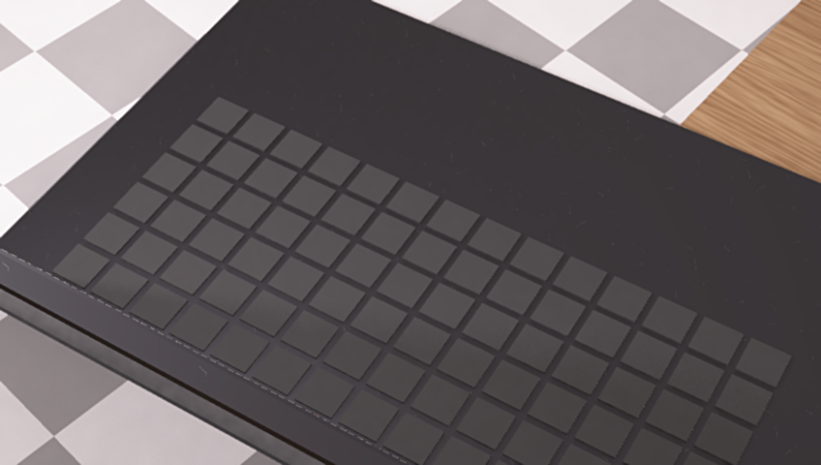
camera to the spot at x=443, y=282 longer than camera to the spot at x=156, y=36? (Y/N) N
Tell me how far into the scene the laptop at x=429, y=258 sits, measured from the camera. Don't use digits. Fifty-five centimetres
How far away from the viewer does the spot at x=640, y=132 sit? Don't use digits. Fifty-nine centimetres
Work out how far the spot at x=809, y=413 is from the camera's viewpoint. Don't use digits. Fifty centimetres
